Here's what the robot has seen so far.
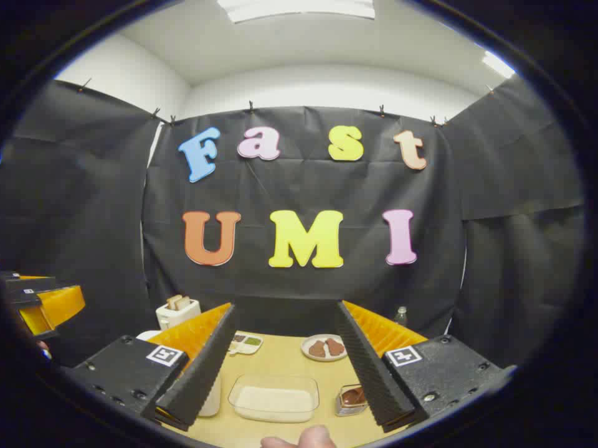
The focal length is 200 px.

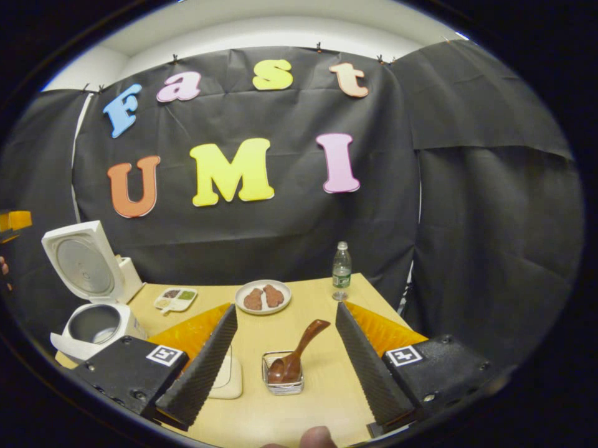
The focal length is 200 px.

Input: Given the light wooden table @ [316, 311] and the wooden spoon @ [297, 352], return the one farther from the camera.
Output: Farther: the light wooden table
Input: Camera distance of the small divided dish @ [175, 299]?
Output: Looks like 23.8 inches.
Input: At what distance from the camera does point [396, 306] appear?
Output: Somewhere near 40.4 inches.
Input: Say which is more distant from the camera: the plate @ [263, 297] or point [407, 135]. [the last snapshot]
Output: Point [407, 135], it's more distant.
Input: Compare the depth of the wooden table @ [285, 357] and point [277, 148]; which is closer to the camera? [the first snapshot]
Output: The wooden table @ [285, 357] is nearer the lens.
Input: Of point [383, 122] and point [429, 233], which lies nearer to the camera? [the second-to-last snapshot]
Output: Closer: point [429, 233]
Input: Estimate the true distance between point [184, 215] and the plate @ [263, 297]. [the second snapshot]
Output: Best guess: 20.3 inches.
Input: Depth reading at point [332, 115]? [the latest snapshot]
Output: Close to 32.7 inches.
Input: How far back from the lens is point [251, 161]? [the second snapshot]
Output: Roughly 31.6 inches from the viewpoint.
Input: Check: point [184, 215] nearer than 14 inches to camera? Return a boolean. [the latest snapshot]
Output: False
